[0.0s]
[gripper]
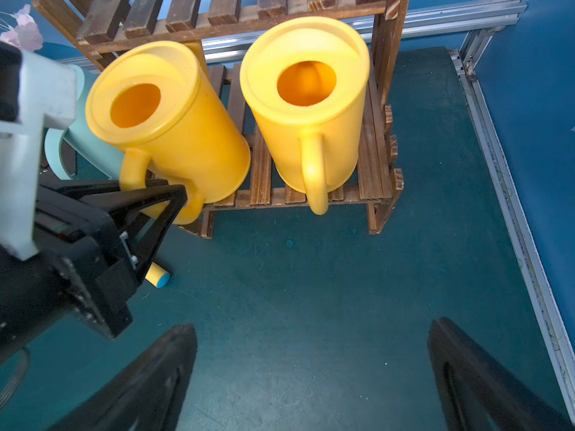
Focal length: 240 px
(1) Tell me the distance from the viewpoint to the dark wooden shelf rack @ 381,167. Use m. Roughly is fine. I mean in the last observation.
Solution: 0.26
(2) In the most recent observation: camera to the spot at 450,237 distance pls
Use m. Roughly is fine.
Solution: 0.36
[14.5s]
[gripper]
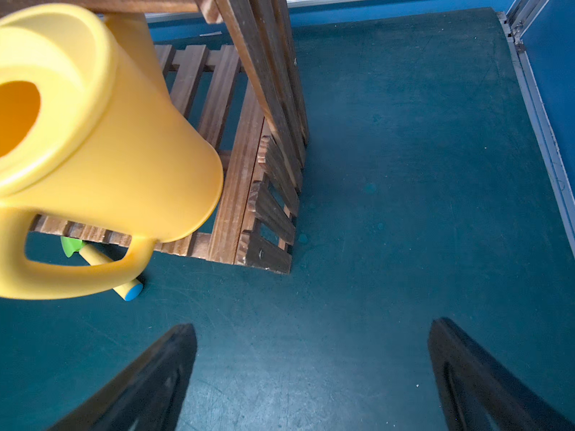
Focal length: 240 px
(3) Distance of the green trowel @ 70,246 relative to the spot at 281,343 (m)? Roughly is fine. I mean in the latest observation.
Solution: 0.34
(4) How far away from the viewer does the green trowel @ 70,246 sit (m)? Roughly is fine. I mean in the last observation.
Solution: 0.38
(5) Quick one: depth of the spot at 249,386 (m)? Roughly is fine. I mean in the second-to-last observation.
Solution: 0.35
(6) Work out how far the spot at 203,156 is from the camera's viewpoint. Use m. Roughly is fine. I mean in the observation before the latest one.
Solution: 0.22
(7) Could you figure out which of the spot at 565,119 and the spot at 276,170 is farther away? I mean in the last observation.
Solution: spot at 565,119
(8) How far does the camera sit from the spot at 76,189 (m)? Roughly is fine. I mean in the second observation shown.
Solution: 0.12
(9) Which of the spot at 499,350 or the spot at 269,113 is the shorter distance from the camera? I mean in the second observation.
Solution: spot at 269,113
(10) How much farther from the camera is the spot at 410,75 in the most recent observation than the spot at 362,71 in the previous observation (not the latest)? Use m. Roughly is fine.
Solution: 0.23
